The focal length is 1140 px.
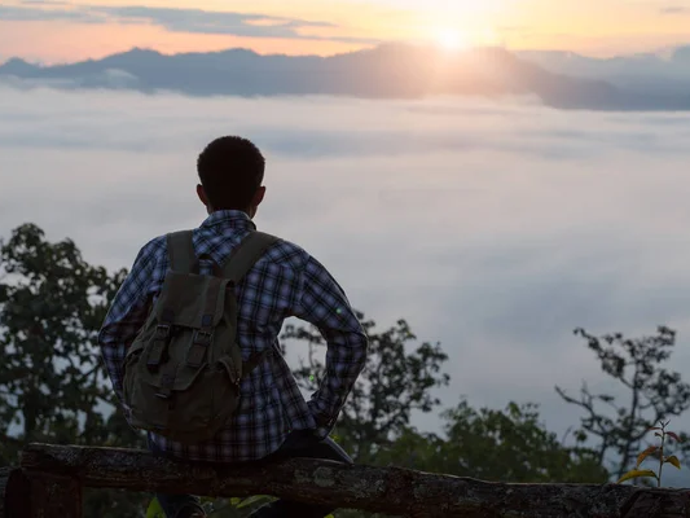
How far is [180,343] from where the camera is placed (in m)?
4.00

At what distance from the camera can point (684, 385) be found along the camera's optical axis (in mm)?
45638

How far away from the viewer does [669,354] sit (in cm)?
4670

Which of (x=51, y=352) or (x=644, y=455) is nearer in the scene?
(x=644, y=455)

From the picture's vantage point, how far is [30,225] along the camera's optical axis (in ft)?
82.6

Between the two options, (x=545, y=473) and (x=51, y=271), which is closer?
(x=51, y=271)

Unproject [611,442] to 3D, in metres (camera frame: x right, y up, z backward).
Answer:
(10.63, -7.31, -45.33)

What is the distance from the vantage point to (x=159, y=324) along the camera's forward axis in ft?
13.2

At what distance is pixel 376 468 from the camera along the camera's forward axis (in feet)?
14.2

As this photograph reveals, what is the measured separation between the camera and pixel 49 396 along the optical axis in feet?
77.8

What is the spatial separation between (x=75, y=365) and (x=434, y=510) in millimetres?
20853

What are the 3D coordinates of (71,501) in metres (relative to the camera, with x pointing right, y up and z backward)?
(-1.13, -1.00, -4.73)

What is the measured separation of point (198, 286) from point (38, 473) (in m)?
1.29

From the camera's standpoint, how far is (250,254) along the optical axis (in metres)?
4.17

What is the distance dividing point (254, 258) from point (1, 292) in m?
21.1

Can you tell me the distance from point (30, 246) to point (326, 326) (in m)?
21.6

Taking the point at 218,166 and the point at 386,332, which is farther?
the point at 386,332

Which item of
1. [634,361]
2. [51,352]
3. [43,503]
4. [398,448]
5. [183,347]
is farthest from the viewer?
[634,361]

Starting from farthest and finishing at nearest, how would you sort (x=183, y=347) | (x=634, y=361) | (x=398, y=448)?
(x=634, y=361) > (x=398, y=448) > (x=183, y=347)

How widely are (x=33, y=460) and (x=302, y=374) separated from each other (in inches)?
1361

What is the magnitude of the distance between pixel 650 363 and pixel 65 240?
28265 millimetres

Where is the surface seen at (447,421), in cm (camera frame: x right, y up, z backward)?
(332, -527, -3696)

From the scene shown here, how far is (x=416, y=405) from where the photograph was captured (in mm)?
36192
